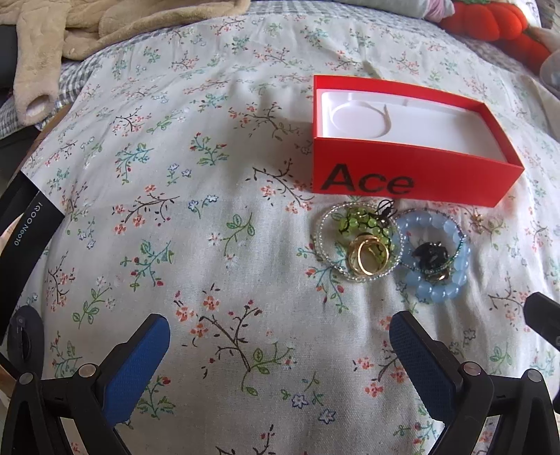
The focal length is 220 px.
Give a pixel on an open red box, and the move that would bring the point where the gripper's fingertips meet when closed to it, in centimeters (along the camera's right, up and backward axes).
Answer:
[402, 175], offset (9.0, 7.9, -4.1)

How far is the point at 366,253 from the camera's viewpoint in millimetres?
174

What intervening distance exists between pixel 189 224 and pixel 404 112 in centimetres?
21.0

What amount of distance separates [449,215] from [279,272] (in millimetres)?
147

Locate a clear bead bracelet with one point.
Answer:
(325, 241)

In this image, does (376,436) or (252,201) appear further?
(252,201)

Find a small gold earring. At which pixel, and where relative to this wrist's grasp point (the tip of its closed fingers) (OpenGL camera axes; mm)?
(477, 222), offset (171, 46, -45)

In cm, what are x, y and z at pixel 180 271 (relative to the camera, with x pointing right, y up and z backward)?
(-7.0, -2.5, -16.9)

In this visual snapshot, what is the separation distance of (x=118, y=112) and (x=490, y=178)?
430mm

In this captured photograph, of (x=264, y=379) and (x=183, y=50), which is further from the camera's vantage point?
(x=183, y=50)

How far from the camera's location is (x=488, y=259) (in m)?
0.159

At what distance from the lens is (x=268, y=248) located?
179 millimetres

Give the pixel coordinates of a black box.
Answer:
(21, 238)

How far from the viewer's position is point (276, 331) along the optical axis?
150 mm

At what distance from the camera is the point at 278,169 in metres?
0.209

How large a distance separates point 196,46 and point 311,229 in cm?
42.2

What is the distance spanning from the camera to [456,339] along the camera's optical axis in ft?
0.440

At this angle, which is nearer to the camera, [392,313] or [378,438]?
[378,438]

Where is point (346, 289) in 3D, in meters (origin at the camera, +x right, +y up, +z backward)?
(0.043, -0.035, -0.164)

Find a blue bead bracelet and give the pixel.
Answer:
(437,294)

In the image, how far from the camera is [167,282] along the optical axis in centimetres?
16.5

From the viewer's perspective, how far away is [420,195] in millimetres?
188
